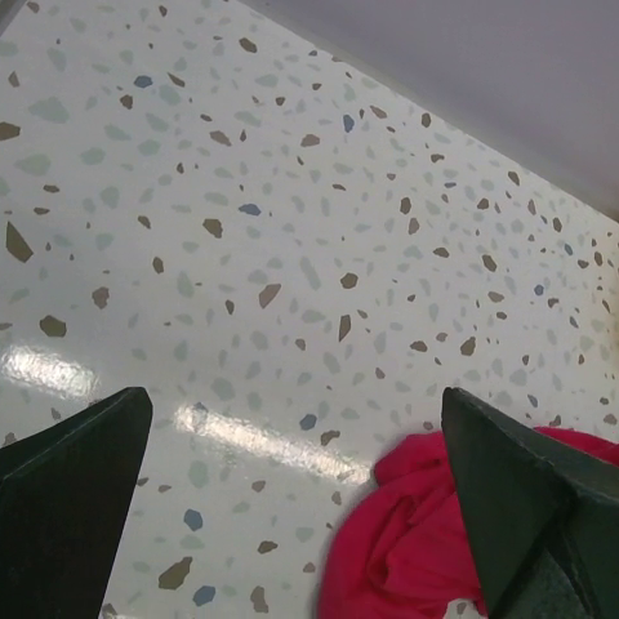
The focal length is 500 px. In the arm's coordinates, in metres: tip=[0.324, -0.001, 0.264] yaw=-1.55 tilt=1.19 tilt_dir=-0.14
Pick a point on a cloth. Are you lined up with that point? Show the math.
Cloth: at (400, 561)
Going straight down, the gripper lands at: (178, 444)
Gap right in the picture ≈ 0.166 m
Gap up in the picture ≈ -0.084 m
Picture right, in the arm's axes = (cos(yaw), sin(yaw)) = (cos(-1.55), sin(-1.55)) = (0.021, -1.000)
Picture up, in the arm's axes = (-sin(yaw), cos(yaw)) = (1.000, 0.021)
Move = gap right · picture right + gap up · picture up = 0.166 · (0.021, -1.000) + (-0.084) · (1.000, 0.021) = (-0.081, -0.168) m
Goal = tip + move = (0.324, -0.001) + (-0.081, -0.168) = (0.243, -0.169) m
Length of the move = √((-0.081)² + (-0.168)²) = 0.187 m
Lined up (within 0.02 m)? 0.187 ≥ 0.02, so no
